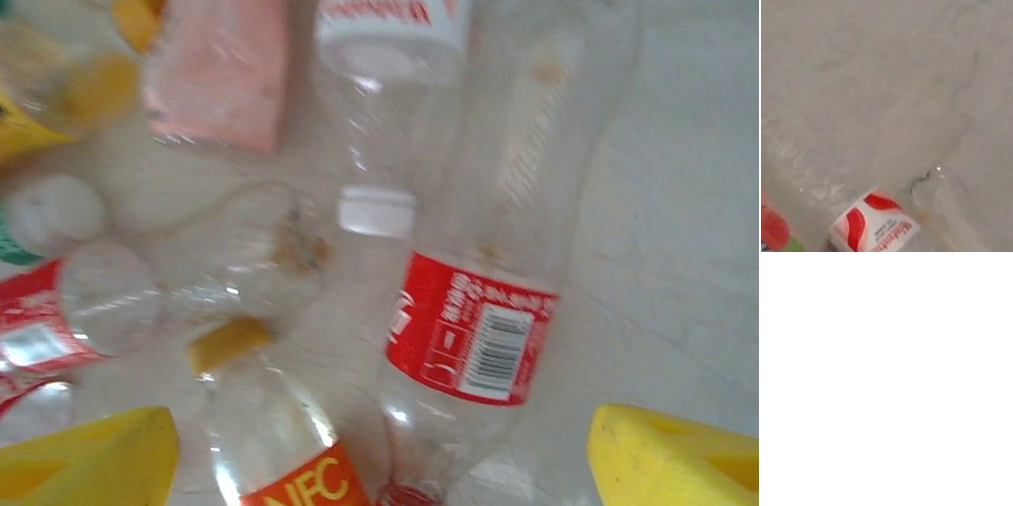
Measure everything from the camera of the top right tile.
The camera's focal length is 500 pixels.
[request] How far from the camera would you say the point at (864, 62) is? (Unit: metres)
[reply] Somewhere near 0.539 metres.
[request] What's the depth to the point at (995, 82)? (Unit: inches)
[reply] The camera is 22.5 inches from the point at (995, 82).
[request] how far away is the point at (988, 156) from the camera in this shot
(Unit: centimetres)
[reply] The depth is 51.4 centimetres.
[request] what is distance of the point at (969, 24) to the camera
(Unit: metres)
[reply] Roughly 0.612 metres.
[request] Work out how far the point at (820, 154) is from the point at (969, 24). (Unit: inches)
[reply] That's roughly 10.3 inches.
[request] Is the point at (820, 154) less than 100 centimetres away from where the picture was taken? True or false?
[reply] True.
